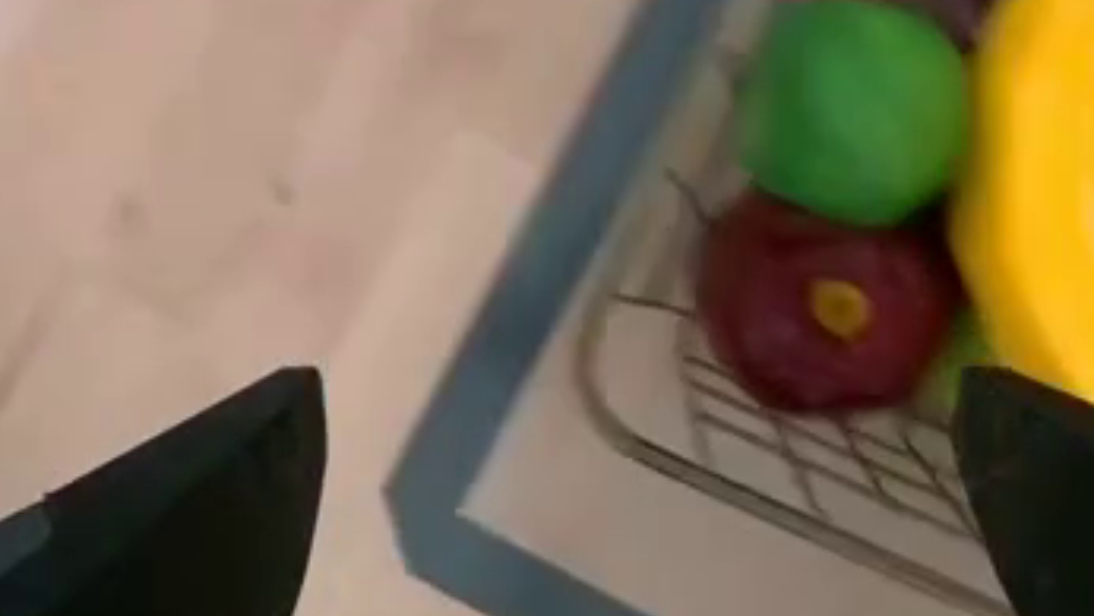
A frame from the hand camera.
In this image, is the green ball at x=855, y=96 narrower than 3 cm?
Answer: nope
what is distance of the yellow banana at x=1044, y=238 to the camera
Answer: about 21.9 cm
